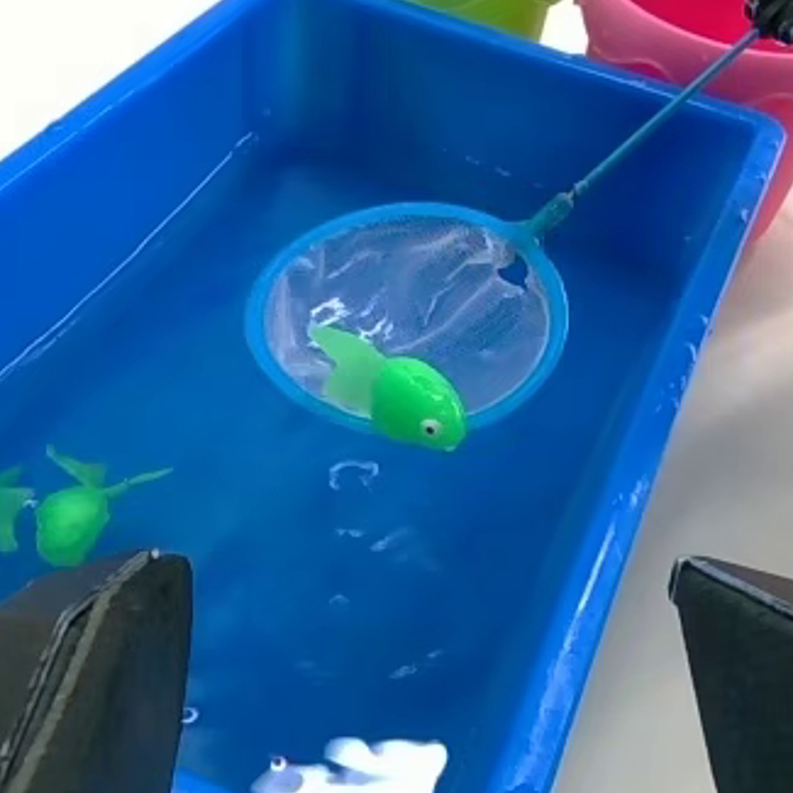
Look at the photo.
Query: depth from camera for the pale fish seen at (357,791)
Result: 21 cm
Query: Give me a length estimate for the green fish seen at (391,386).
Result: 4 cm
